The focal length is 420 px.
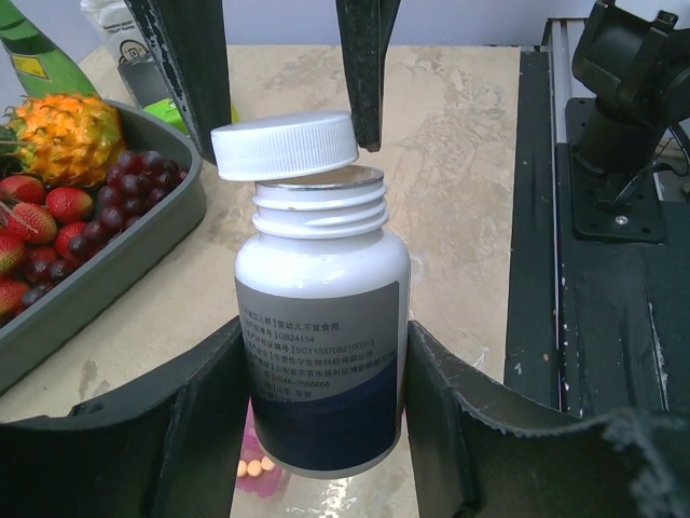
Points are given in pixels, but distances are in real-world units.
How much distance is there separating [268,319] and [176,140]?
1.264 ft

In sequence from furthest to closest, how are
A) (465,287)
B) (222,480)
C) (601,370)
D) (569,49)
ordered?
1. (569,49)
2. (465,287)
3. (601,370)
4. (222,480)

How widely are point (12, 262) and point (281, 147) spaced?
385mm

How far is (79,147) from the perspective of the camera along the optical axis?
1.386 feet

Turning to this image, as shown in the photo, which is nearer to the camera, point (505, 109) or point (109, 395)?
point (109, 395)

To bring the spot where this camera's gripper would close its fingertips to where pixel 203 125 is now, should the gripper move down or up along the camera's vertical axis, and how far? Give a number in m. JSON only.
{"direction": "up", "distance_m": 0.061}

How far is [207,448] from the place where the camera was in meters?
0.10

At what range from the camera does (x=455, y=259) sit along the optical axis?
1.221 ft

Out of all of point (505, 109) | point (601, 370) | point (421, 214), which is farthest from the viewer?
point (505, 109)

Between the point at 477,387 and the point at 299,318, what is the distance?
0.04 meters

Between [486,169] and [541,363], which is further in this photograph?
[486,169]

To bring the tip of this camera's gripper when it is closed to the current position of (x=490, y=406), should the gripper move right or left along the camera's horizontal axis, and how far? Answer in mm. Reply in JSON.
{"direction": "right", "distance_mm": 34}

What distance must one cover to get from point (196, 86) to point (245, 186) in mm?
369

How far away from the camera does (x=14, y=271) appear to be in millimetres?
370

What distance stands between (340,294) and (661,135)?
1.254 feet

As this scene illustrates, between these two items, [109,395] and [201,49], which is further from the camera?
[201,49]

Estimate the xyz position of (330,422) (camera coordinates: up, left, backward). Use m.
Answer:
(-0.043, 0.006, -0.113)

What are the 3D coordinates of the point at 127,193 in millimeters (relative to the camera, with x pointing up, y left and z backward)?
(63, 206, -383)

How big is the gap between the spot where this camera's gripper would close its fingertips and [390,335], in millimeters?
40

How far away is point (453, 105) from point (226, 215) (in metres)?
0.30

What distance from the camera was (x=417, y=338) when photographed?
0.405 feet

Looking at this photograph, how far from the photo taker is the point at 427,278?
14.33 inches

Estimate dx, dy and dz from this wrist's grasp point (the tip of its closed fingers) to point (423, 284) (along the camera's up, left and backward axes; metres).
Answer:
(0.006, -0.069, -0.213)

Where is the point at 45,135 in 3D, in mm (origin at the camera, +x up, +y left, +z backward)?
(125, 302, -409)

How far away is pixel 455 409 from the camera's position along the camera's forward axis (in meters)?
0.08

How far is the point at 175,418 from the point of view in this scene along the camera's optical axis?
7.8 cm

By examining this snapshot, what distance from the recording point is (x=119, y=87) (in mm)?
632
